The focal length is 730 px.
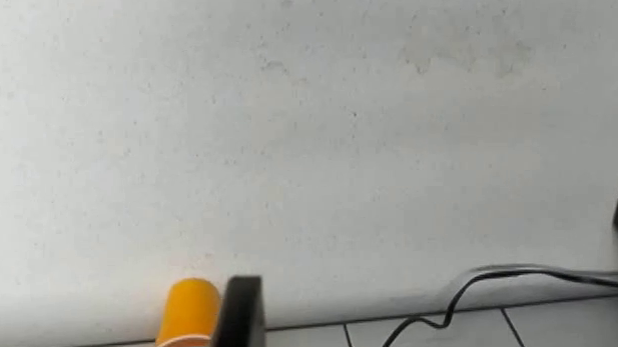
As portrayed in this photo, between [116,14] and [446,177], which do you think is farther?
[446,177]

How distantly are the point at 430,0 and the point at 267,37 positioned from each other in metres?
0.156

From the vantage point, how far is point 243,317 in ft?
0.445

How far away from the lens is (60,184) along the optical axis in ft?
2.455

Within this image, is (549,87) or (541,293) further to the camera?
(541,293)

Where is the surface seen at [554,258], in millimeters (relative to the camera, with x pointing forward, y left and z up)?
(868, -293, -102)

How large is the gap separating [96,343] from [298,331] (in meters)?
0.237

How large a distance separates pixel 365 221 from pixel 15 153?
367mm

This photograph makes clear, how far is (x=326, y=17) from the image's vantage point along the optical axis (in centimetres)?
69.7

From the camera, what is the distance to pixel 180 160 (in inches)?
29.55

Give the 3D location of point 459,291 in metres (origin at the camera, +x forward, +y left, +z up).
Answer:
(0.863, -0.179, -0.141)

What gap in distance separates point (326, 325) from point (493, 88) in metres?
0.333

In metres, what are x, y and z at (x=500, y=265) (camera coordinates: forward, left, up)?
(0.864, -0.228, -0.110)

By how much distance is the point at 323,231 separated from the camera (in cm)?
81.2

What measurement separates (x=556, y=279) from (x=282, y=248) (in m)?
0.340

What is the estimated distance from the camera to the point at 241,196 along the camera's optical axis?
30.62 inches

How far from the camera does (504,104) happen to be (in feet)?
2.499

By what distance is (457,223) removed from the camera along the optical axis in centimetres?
82.7

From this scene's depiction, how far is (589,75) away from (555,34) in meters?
0.063

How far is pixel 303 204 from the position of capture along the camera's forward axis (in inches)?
31.18

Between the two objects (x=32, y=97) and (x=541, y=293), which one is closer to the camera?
(x=32, y=97)
